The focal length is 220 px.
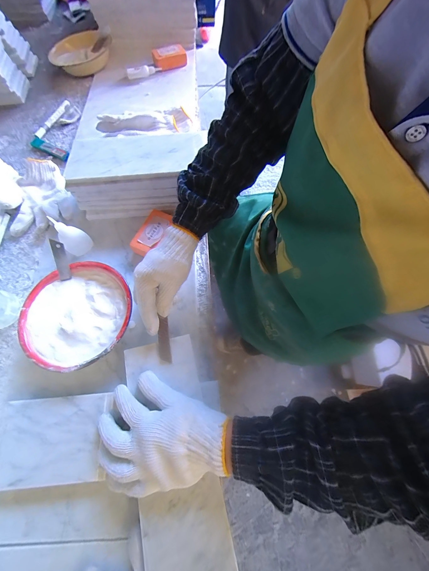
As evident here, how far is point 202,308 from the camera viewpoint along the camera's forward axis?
396mm

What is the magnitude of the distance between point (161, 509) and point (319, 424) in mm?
221

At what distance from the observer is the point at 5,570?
0.890 ft

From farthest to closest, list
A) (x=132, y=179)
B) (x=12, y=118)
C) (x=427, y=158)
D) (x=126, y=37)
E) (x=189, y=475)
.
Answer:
(x=126, y=37), (x=12, y=118), (x=132, y=179), (x=189, y=475), (x=427, y=158)

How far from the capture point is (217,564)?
0.260m

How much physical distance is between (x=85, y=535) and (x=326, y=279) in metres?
0.429

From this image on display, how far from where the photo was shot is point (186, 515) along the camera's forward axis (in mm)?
274

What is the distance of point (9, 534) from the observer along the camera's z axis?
283 millimetres

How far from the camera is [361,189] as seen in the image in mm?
168

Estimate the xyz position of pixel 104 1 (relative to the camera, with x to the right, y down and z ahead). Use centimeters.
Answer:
(-29.7, -76.3, 54.2)

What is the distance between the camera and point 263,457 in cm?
23.2

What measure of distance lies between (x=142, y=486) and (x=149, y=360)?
13.9 cm

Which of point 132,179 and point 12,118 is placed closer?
point 132,179

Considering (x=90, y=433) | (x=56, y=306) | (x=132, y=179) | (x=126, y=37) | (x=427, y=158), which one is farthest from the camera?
(x=126, y=37)

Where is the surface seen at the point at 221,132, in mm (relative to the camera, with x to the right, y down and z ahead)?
(8, -198, 270)

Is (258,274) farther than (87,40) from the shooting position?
No

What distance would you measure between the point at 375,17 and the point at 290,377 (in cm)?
115.9

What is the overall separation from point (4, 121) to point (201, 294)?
71.4 centimetres

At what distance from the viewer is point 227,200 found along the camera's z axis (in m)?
0.301

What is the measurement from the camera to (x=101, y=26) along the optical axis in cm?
58.0

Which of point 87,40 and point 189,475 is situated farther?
point 87,40

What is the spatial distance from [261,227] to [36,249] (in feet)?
1.451

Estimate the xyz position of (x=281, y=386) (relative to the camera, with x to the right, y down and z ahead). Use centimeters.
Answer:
(31.9, 48.6, 107.7)
